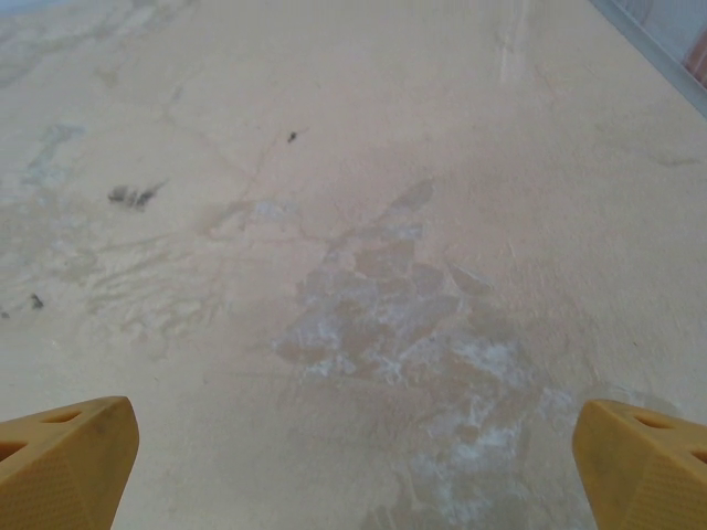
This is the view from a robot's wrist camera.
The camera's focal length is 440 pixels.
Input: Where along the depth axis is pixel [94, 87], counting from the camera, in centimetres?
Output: ~31.7 centimetres
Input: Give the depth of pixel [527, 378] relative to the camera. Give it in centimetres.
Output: ~17.1 centimetres
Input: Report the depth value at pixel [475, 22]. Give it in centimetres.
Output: ~30.2 centimetres
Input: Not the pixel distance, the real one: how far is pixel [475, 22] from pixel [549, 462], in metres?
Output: ~0.282 metres
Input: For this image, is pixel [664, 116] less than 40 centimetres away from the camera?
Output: Yes
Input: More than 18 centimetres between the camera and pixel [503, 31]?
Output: Yes
